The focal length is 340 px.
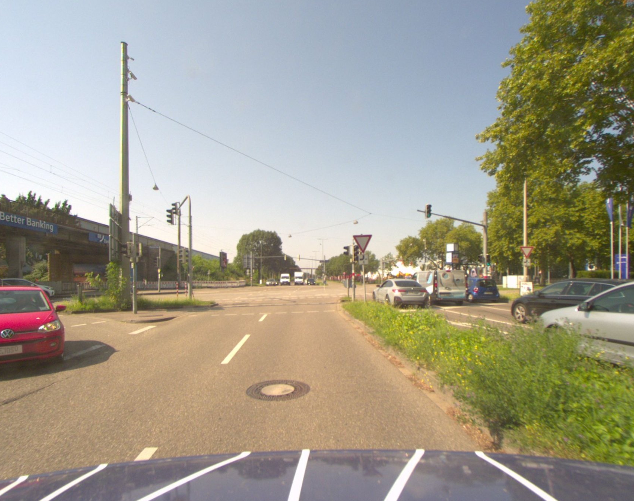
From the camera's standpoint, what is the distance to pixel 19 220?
2541 centimetres

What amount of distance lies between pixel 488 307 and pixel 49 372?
18.8m

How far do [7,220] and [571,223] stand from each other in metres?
61.2

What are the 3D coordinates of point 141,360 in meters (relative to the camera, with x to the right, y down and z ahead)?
(-3.65, 2.28, 6.66)

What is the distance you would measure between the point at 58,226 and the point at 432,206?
31.5 metres

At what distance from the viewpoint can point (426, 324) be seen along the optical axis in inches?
290

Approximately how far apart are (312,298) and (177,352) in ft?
53.9

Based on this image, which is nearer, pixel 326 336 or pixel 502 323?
pixel 326 336

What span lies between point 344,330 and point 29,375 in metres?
7.37

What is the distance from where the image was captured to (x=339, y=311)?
15.4 meters

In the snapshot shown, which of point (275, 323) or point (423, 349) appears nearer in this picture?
point (423, 349)

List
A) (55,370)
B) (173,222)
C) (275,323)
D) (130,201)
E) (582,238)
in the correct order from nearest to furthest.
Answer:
(55,370) → (275,323) → (130,201) → (173,222) → (582,238)

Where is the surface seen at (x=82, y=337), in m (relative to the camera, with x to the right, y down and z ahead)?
(-6.94, 2.57, 9.53)

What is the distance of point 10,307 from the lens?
6.73 meters

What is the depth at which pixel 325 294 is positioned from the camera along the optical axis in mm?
29678

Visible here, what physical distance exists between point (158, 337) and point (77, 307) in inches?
325

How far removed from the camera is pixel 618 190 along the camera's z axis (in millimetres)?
18513

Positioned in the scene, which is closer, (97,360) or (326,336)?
(97,360)

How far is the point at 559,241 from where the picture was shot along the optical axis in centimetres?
4081

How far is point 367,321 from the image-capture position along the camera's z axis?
10015 mm

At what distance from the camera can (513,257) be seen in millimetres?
44452

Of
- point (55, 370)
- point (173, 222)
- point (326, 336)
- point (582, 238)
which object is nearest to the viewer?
point (55, 370)

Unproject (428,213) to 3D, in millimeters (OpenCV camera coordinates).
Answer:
(6870, -2171, 21534)
